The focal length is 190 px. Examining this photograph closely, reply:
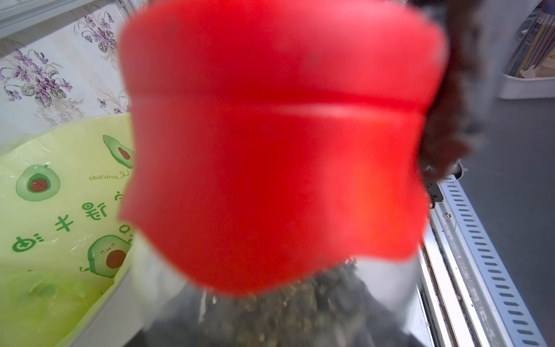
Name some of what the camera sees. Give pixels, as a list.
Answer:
- dark tea leaves (285, 309)

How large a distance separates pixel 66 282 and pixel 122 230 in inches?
3.21

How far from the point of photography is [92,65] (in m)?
0.518

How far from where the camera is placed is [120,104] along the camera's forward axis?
59.3 centimetres

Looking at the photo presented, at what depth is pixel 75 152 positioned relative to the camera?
24.8cm

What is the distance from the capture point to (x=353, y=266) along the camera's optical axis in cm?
6.6

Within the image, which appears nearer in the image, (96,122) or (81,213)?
(96,122)

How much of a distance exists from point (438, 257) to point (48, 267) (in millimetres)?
604

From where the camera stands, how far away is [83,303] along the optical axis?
0.259 m

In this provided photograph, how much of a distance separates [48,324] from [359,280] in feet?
1.134

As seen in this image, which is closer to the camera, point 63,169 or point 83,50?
point 63,169

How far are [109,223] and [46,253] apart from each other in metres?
0.068

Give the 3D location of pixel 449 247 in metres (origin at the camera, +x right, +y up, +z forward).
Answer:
(0.329, -0.135, 0.365)

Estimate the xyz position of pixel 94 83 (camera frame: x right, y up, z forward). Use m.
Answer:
(-0.483, 0.222, 0.525)

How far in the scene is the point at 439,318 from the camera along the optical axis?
30.9cm

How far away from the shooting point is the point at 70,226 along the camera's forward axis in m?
0.269

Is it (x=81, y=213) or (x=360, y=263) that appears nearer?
(x=360, y=263)

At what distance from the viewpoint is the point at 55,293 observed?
0.238m
